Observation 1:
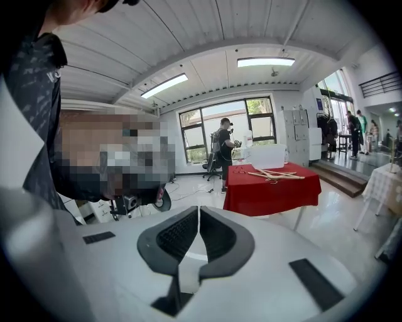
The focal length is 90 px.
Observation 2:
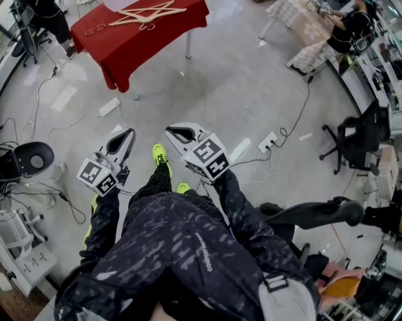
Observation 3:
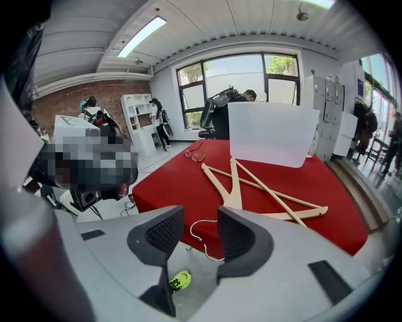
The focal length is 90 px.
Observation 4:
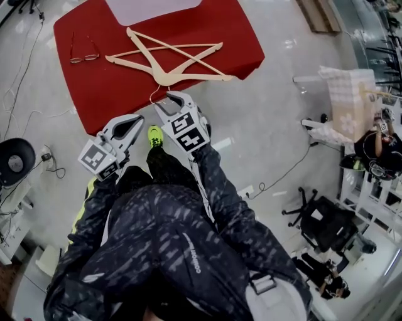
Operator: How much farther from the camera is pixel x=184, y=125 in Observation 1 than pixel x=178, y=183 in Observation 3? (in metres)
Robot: 3.62
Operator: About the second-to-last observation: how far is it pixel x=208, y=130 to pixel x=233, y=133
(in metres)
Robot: 2.19
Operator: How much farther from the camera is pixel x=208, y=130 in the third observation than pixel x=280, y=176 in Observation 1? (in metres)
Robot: 1.82
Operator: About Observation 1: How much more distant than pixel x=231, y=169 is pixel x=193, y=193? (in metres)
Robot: 1.25
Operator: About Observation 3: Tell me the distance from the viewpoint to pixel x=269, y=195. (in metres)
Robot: 0.23
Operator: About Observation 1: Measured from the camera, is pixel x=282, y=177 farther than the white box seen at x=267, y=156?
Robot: nope
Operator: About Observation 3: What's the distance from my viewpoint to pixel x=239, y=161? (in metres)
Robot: 0.41
